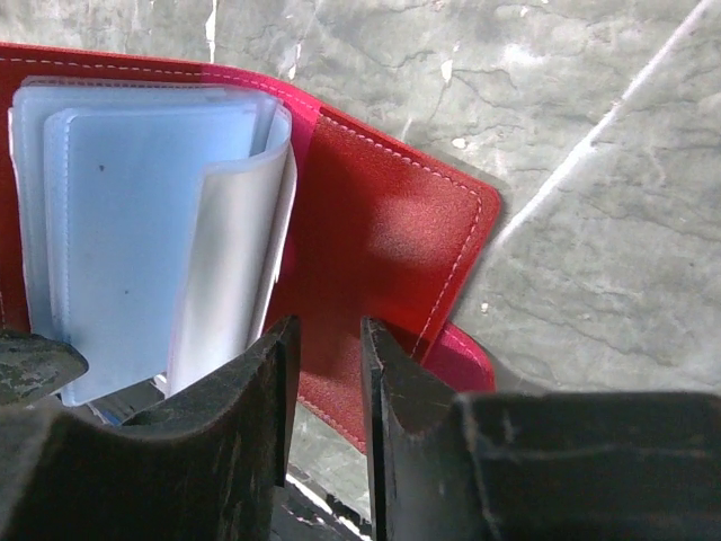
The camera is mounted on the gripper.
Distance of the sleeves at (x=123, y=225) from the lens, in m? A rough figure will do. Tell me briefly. Relative to the camera, the sleeves at (x=123, y=225) sits at a depth of 0.13 meters.
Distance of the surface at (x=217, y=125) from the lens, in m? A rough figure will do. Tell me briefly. Relative to the camera, the surface at (x=217, y=125) sits at a depth of 0.13 meters.
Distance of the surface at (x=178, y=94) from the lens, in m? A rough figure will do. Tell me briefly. Relative to the camera, the surface at (x=178, y=94) sits at a depth of 0.13 meters.
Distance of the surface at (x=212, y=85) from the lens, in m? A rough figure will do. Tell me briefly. Relative to the camera, the surface at (x=212, y=85) sits at a depth of 0.14 meters.
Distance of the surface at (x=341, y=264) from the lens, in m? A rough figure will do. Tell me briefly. Relative to the camera, the surface at (x=341, y=264) sits at a depth of 0.15 meters.
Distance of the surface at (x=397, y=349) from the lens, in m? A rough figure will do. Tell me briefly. Relative to the camera, the surface at (x=397, y=349) sits at a depth of 0.11 meters.
